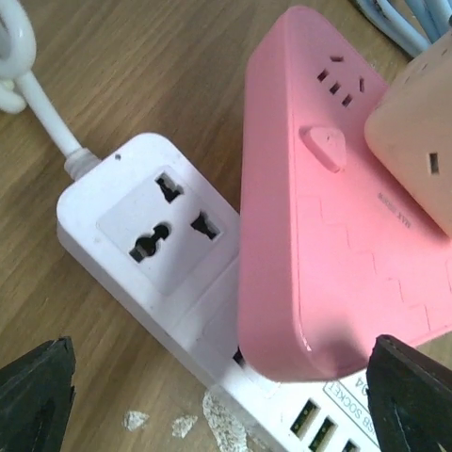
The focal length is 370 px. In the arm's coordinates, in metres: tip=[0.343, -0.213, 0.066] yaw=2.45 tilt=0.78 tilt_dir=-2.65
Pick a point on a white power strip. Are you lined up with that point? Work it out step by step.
White power strip: pixel (173, 277)
Going straight down, the gripper lands at: (191, 356)
Gap right in the picture ≈ -0.006 m
Gap up in the picture ≈ 0.025 m
Picture right, in the arm's axes = (cos(yaw), sin(yaw)) = (cos(2.45), sin(2.45)) = (-0.770, 0.638)
Picture up, in the arm's axes = (-sin(yaw), cos(yaw)) = (-0.638, -0.770)
Move = gap right * picture right + gap up * picture up = -0.006 * (-0.770, 0.638) + 0.025 * (-0.638, -0.770) = (-0.011, -0.023) m
New position = tip + move = (0.343, -0.213) + (-0.011, -0.023) = (0.332, -0.236) m
Distance to move = sqrt((-0.011)^2 + (-0.023)^2) = 0.025 m
Lined up (within 0.02 m)? 0.025 >= 0.02, so no
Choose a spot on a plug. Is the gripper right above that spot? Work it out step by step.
Plug: pixel (441, 129)
Going straight down, the gripper lands at: (191, 356)
Gap right in the picture ≈ 0.056 m
Gap up in the picture ≈ 0.061 m
Picture right, in the arm's axes = (cos(yaw), sin(yaw)) = (cos(2.45), sin(2.45)) = (-0.770, 0.638)
Picture up, in the arm's axes = (-sin(yaw), cos(yaw)) = (-0.638, -0.770)
Move = gap right * picture right + gap up * picture up = 0.056 * (-0.770, 0.638) + 0.061 * (-0.638, -0.770) = (-0.082, -0.011) m
New position = tip + move = (0.343, -0.213) + (-0.082, -0.011) = (0.261, -0.224) m
Distance to move = sqrt((-0.082)^2 + (-0.011)^2) = 0.083 m
Lined up (within 0.02 m)? 0.083 >= 0.02, so no
